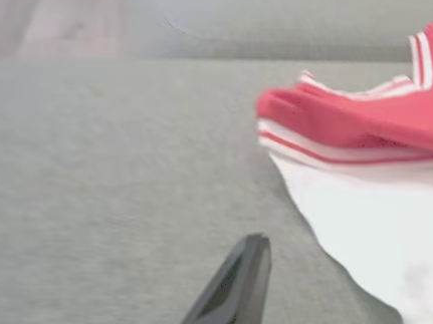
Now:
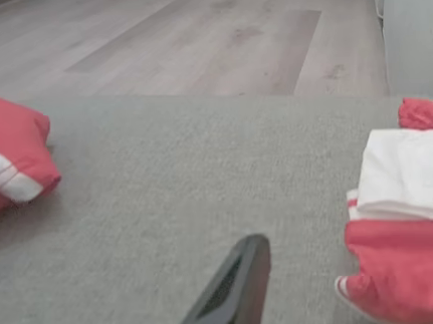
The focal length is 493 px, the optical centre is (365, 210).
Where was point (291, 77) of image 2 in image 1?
[15, 38]
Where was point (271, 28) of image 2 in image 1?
out of view
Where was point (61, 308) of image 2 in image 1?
out of view
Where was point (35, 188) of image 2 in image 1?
out of view
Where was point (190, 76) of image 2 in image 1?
out of view
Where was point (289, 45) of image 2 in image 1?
out of view
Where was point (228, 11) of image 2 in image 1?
out of view
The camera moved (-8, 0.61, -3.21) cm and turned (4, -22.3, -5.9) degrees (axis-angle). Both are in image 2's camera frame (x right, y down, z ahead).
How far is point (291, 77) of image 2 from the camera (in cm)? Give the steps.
In image 1: (15, 38)
Lens distortion: too large to triangulate
Depth by eye ≈ 148.4 cm
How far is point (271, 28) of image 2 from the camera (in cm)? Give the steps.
In image 1: out of view, so can't triangulate
Depth by eye ≈ 194.6 cm
